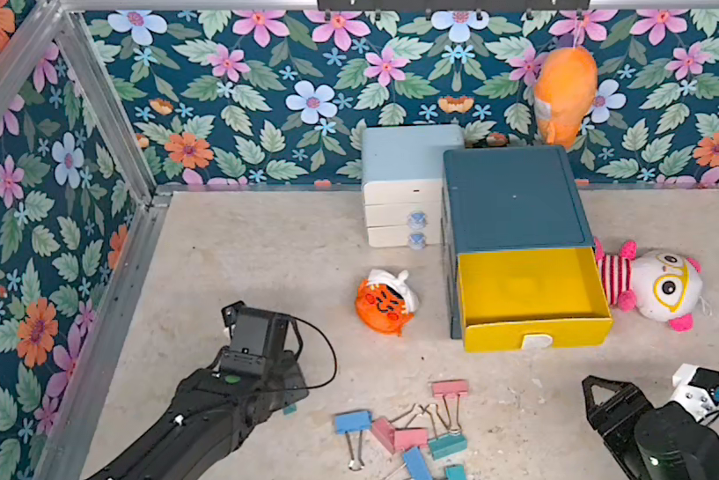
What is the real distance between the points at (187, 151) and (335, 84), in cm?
32.8
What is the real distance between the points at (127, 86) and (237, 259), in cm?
34.3
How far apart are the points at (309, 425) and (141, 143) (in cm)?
62.6
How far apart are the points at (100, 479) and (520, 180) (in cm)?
65.0
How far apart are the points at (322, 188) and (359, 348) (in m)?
0.38
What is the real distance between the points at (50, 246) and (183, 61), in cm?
35.8
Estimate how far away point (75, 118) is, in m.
1.05
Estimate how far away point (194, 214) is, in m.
1.20
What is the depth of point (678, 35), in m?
1.03
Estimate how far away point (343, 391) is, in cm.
98.0
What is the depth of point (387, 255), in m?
1.13
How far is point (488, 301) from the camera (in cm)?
89.1
